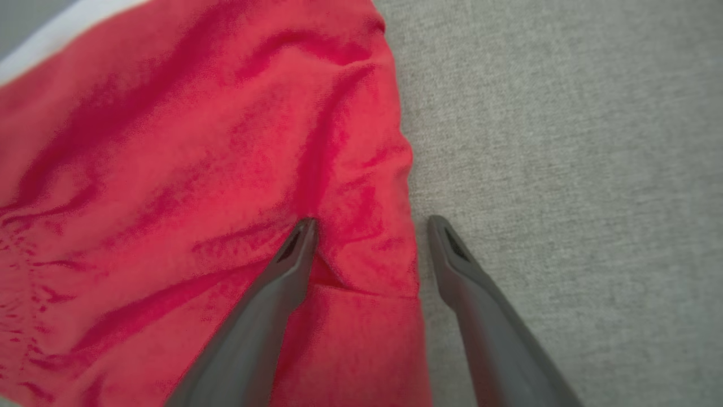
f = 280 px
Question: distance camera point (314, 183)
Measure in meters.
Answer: 0.108 meters

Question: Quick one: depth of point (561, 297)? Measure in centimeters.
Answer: 9.0 centimeters

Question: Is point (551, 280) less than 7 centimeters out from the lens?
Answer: nope

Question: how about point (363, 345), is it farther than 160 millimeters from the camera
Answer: nope

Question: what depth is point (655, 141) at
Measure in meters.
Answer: 0.091 meters

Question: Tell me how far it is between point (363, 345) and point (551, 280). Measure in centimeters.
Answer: 6.6 centimeters

